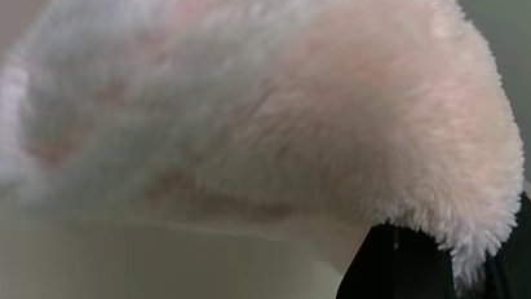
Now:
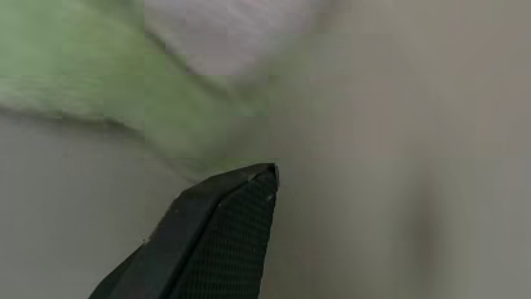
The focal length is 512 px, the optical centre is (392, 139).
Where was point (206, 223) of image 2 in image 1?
on the gripper
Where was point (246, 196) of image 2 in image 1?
on the gripper
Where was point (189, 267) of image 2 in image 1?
on the gripper
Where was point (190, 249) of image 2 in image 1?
on the gripper
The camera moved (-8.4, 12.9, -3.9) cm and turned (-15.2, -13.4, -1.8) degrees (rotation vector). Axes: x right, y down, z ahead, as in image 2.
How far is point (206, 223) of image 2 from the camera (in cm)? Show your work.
Match in image 1: it moves with the camera, so can't triangulate
Depth by eye ≈ 7.1 cm
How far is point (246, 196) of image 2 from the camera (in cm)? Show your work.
Match in image 1: it moves with the camera, so can't triangulate
Depth by eye ≈ 8.3 cm
